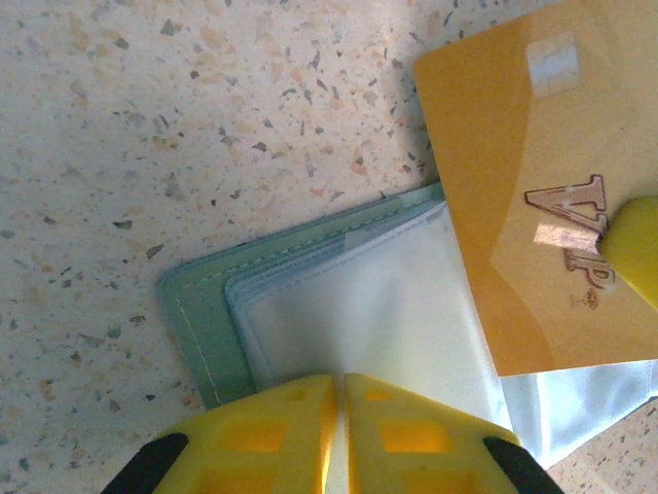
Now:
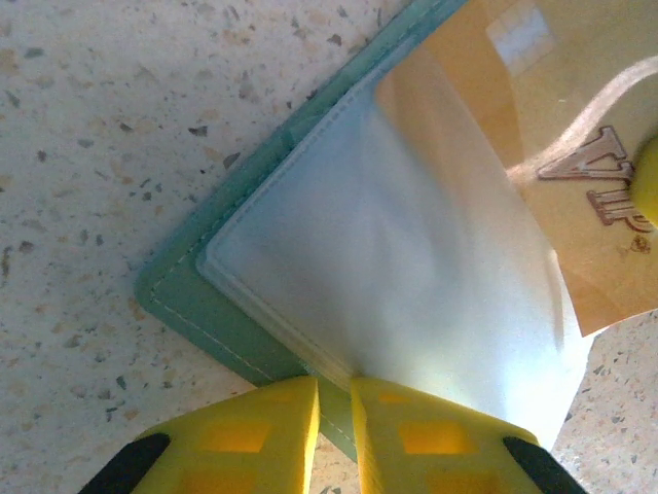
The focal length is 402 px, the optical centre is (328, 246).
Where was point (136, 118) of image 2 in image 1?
[61, 212]
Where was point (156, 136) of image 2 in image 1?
[80, 228]
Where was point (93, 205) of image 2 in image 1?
[9, 291]
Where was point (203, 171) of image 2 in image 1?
[125, 261]
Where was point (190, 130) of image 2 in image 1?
[115, 223]
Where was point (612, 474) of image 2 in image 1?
out of view
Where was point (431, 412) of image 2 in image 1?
on the gripper
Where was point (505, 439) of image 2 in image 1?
on the gripper
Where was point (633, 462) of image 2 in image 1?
out of view
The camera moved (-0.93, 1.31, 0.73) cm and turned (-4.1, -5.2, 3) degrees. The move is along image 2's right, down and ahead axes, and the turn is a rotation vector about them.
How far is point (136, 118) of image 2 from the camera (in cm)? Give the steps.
Same point in image 1: (61, 212)
Lens distortion: small
With the camera's turn undone = (61, 212) rotated by (4.1, 5.2, -3) degrees = (107, 198)
Shift in y = 198 − 118 = 80 px
Pixels from centre = 198 − 246 = -48 px
Depth = (focal length × move down − pixels from centre × move ahead) / shift = (402 × 1.31 − (-48) × 0.73) / 80 = (526.62 − (-35.04)) / 80 = 561.66 / 80 = 7.0 cm
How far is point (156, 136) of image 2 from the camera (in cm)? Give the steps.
Same point in image 1: (80, 228)
Lens distortion: small
With the camera's turn undone = (80, 228) rotated by (4.1, 5.2, -3) degrees = (126, 212)
Shift in y = 212 − 136 = 76 px
Pixels from centre = 212 − 246 = -34 px
Depth = (focal length × move down − pixels from centre × move ahead) / shift = (402 × 1.31 − (-34) × 0.73) / 76 = (526.62 − (-24.82)) / 76 = 551.44 / 76 = 7.3 cm
